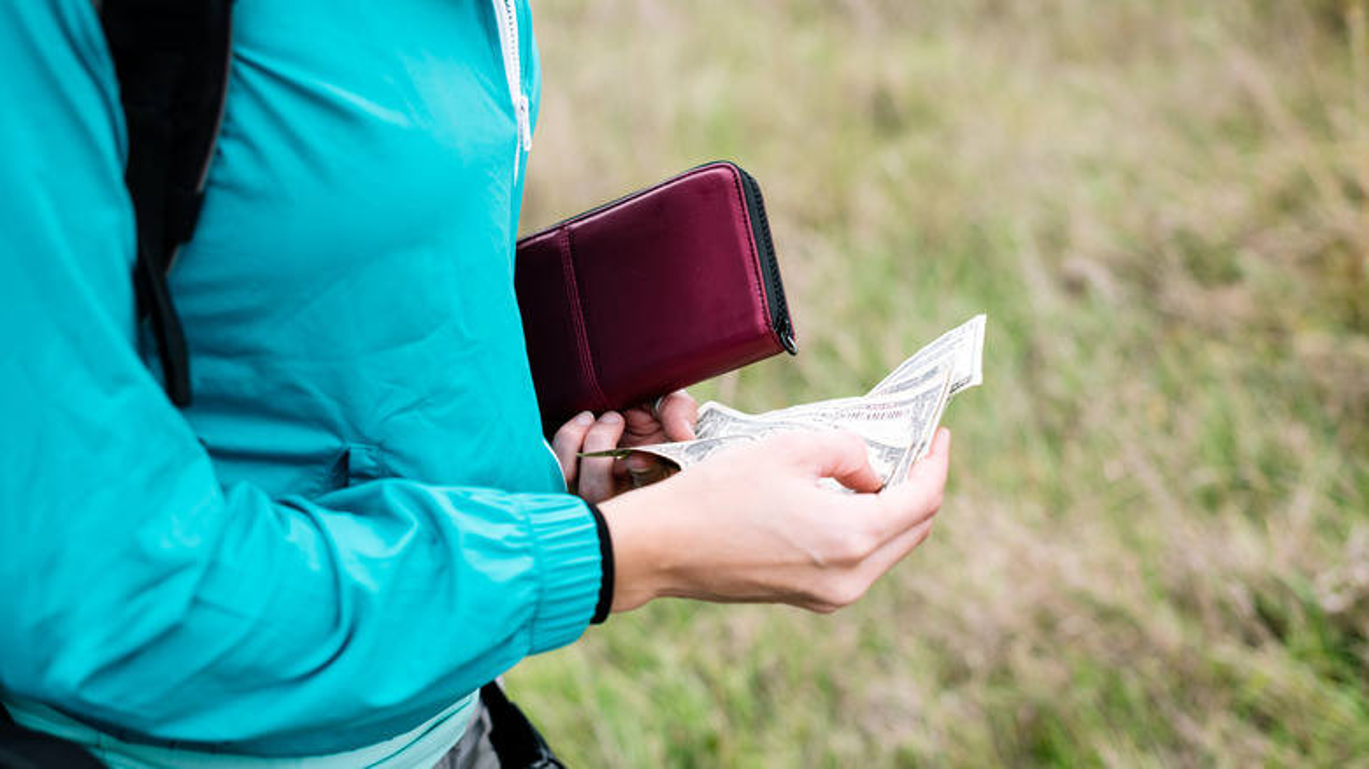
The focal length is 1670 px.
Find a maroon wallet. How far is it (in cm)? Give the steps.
Location: (652, 295)
Opposite edges: (529, 359), (767, 229)
Apparent size = √((767 − 529)² + (359 − 229)²) = 271 px
True size ≈ 11.4 cm
Distance = focal length × true size ÷ apparent size = 1670 × 11.4 ÷ 271 = 70.3 cm
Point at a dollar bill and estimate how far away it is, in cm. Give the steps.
Location: (866, 416)
Opposite edges: (585, 455), (981, 378)
Apparent size = √((981 − 585)² + (455 − 378)²) = 403 px
True size ≈ 16.6 cm
Distance = focal length × true size ÷ apparent size = 1670 × 16.6 ÷ 403 = 68.8 cm
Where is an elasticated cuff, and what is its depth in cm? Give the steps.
Location: (566, 574)
Opposite edges: (560, 646), (573, 504)
Apparent size = √((573 − 560)² + (646 − 504)²) = 143 px
True size ≈ 4.7 cm
Distance = focal length × true size ÷ apparent size = 1670 × 4.7 ÷ 143 = 54.9 cm
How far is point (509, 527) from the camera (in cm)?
54.5
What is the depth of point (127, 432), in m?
0.483
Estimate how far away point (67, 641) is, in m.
0.485
